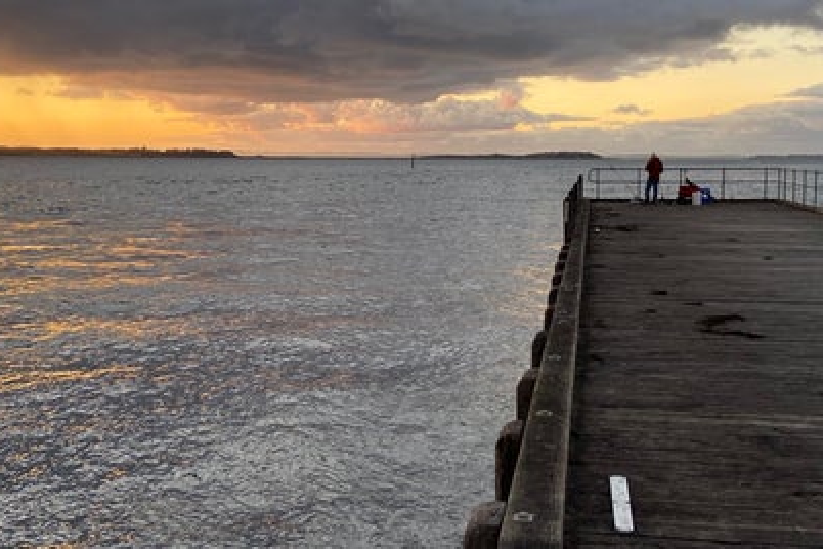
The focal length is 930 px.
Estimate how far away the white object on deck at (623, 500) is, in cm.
385.1
